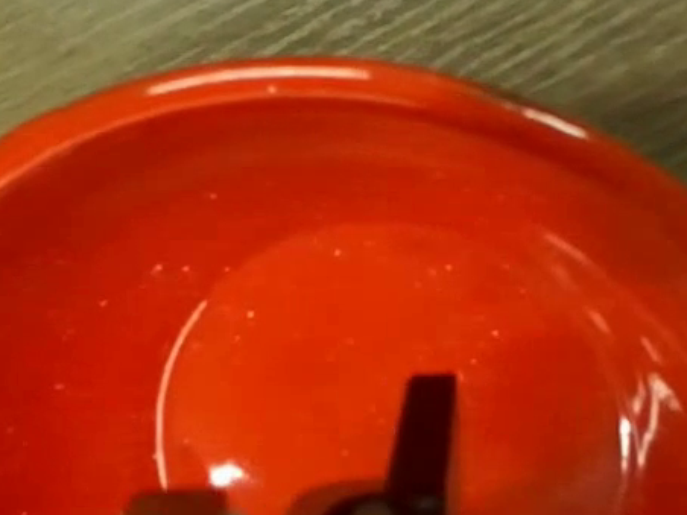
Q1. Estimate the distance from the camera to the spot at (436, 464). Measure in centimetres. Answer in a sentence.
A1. In camera coordinates, the spot at (436, 464) has a depth of 13.1 cm.

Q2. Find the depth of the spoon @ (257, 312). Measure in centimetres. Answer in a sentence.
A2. I can't answer that: there isn't a spoon in the photo.

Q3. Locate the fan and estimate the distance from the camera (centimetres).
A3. The camera can't see the fan from here.

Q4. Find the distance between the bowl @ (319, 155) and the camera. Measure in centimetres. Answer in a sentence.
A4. The estimated depth of the bowl @ (319, 155) from the camera is 18.8 cm.

